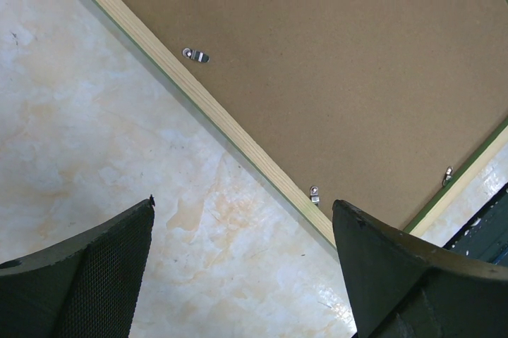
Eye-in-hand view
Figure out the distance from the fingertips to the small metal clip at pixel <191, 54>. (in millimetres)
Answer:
170 mm
